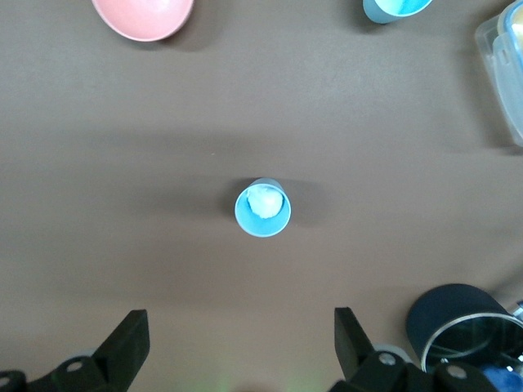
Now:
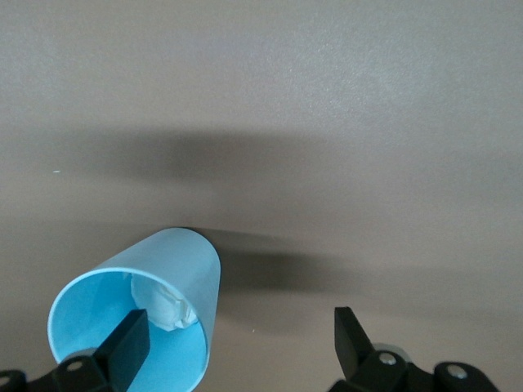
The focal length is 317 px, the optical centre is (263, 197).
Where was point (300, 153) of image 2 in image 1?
[322, 144]
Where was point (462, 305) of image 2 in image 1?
[392, 211]
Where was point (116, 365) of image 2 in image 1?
on the gripper
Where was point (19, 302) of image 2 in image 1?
[191, 214]
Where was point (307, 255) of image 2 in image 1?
[325, 188]
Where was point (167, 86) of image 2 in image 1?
[268, 117]
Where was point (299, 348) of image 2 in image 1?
[320, 233]
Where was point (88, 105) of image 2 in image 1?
[233, 125]
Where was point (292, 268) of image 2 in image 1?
[318, 194]
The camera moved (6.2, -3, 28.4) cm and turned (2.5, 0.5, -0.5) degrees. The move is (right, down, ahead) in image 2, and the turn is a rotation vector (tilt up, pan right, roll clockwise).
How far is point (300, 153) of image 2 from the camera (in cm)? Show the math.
In image 1: (322, 144)
Lens distortion: small
Corrected for the turn = (322, 144) rotated by (-2.5, -0.5, 0.5) degrees = (319, 159)
Disparity in x = 319 − 300 = 19 px
Pixels from centre = 319 − 263 = 56 px
Depth = (focal length × move right − pixels from centre × move ahead) / disparity = (317 × 6.2 − 56 × 28.4) / 19 = (1965.4 − 1590.4) / 19 = 375 / 19 = 19.7 cm
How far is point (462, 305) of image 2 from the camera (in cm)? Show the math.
In image 1: (392, 211)
Lens distortion: small
Corrected for the turn = (392, 211) rotated by (-2.5, -0.5, 0.5) degrees = (389, 226)
Disparity in y = 226 − 305 = -79 px
Pixels from centre = 226 − 197 = 29 px
Depth = (focal length × move down − pixels from centre × move ahead) / disparity = (317 × (-3) − 29 × 28.4) / (-79) = (-951 − 823.6) / (-79) = -1774.6 / (-79) = 22.5 cm
